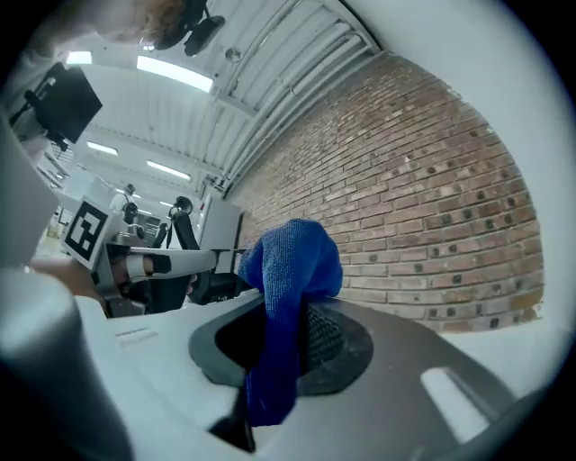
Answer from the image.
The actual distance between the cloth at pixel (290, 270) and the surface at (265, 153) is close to 2113 mm.
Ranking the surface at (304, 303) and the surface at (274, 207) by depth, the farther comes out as the surface at (274, 207).
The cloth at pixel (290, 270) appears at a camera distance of 88 mm.
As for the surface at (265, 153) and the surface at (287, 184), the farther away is the surface at (265, 153).
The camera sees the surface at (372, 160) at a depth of 623 mm.
